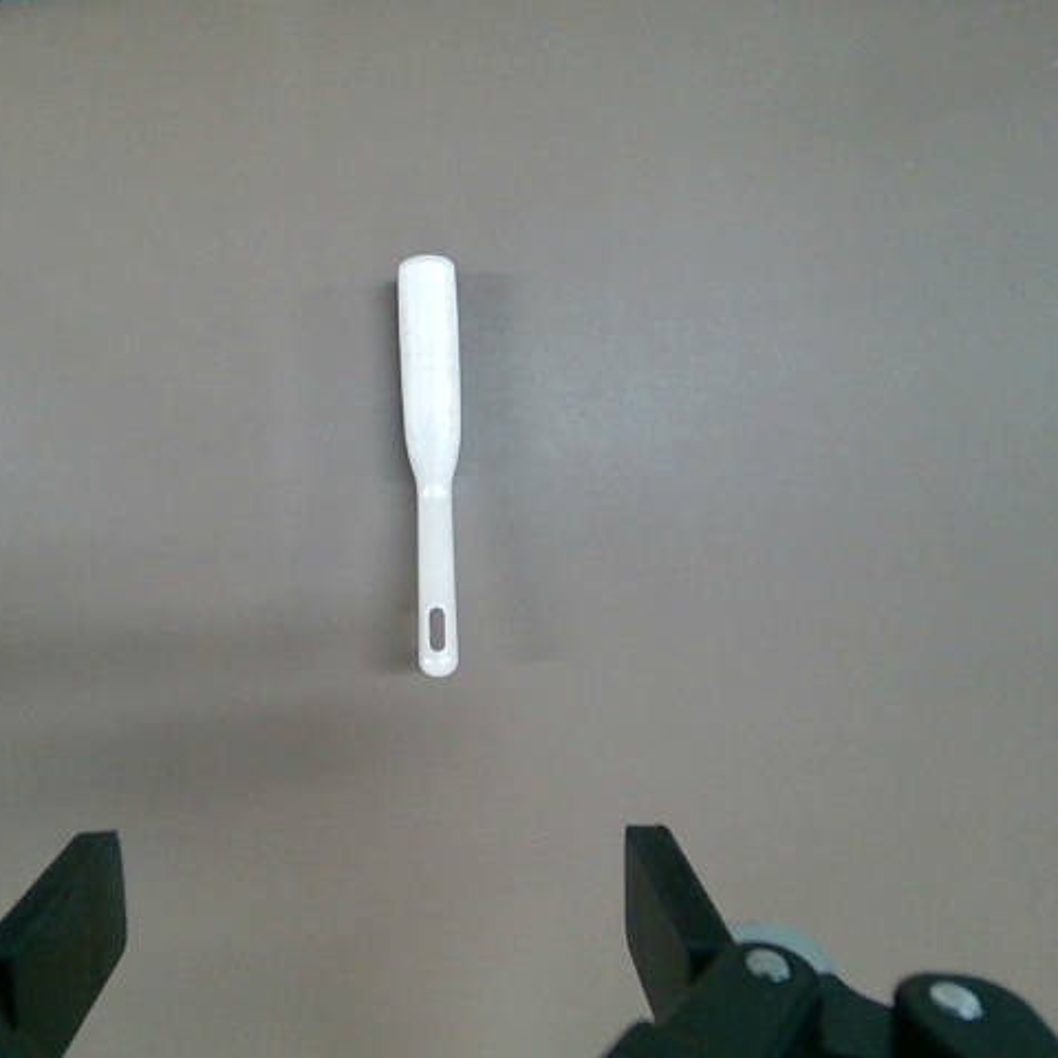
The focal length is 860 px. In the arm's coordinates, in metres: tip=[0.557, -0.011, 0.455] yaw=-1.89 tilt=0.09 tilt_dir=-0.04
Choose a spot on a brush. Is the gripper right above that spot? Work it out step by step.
Brush: at (430, 457)
Going straight down, the gripper lands at: (423, 610)
Error right in the picture: about 0.005 m
Error up in the picture: about 0.099 m
Picture right, in the arm's axes = (cos(yaw), sin(yaw)) = (cos(-1.89), sin(-1.89)) = (-0.314, -0.949)
Picture up, in the arm's axes = (-sin(yaw), cos(yaw)) = (0.949, -0.314)
Move = error right * picture right + error up * picture up = 0.005 * (-0.314, -0.949) + 0.099 * (0.949, -0.314) = (0.092, -0.036) m
Goal = tip + move = (0.557, -0.011) + (0.092, -0.036) = (0.649, -0.047) m
Length of the move = sqrt(0.092^2 + (-0.036)^2) = 0.099 m
Lined up (within 0.02 m)? 0.099 >= 0.02, so no
